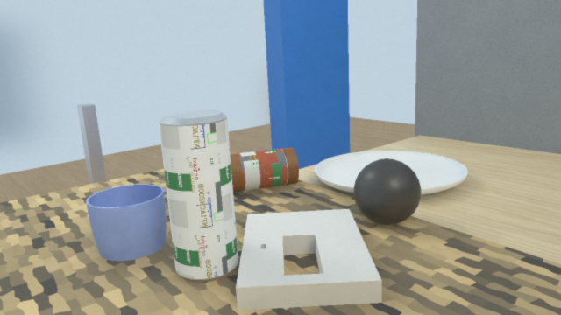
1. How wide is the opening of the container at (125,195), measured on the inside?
Around 6.7 cm.
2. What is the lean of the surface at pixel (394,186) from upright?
Around 26°.
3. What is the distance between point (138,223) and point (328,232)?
Around 16.9 cm.
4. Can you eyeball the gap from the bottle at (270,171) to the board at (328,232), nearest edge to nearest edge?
Around 11.3 cm.
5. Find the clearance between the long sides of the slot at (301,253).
Around 2.9 cm.
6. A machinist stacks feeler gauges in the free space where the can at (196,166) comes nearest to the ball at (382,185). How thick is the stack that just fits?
Around 13.1 cm.
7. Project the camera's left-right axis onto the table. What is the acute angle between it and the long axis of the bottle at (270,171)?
Around 16°.
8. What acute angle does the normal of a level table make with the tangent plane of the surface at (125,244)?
Around 7°.
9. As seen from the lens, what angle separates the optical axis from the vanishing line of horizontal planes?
Around 14°.
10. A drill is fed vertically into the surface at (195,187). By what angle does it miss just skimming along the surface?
Around 0°.
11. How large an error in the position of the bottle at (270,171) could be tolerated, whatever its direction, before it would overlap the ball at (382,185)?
Around 12.1 cm.
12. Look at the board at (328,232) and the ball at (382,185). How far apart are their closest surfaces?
Around 0.8 cm.
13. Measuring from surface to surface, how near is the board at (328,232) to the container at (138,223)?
Around 7.8 cm.
